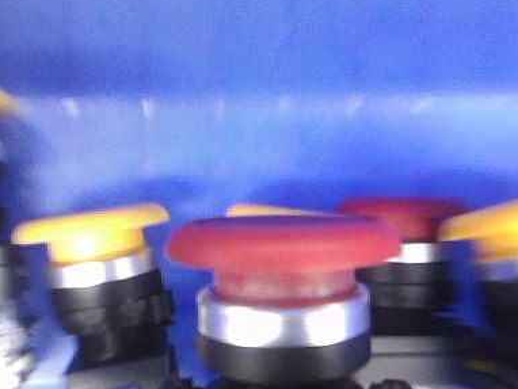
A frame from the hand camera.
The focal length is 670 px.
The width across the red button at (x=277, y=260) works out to 15 millimetres.
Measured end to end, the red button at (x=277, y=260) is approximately 33 millimetres.
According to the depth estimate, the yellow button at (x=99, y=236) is 171 millimetres from the camera.
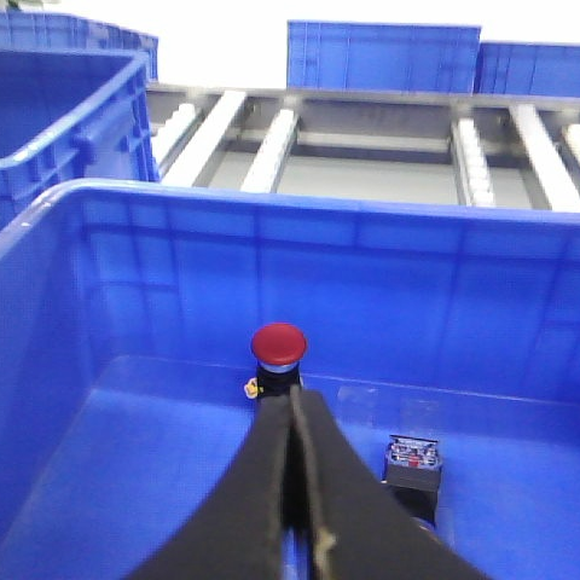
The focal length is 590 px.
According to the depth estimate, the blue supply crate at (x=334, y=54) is 1162 millimetres from the camera.
